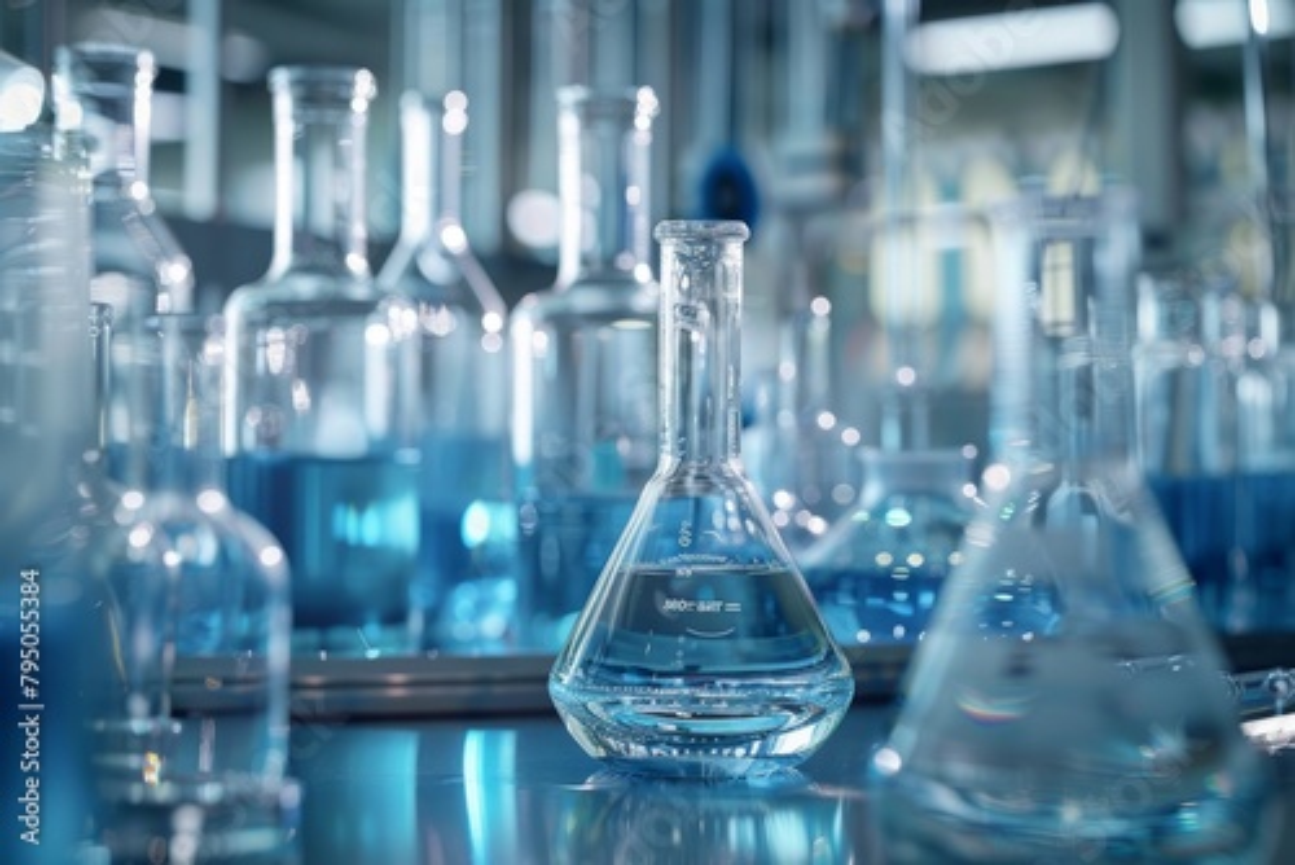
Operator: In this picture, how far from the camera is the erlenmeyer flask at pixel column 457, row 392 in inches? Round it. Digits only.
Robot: 50
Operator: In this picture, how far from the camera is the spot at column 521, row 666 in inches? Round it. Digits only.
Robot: 41
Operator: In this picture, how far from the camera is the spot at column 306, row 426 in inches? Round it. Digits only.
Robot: 46
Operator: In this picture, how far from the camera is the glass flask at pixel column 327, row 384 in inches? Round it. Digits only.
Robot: 46
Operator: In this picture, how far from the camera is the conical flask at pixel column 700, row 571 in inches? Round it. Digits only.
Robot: 35
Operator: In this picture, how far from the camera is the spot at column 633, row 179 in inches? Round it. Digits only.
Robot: 47
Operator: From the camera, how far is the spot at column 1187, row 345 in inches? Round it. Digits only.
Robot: 57
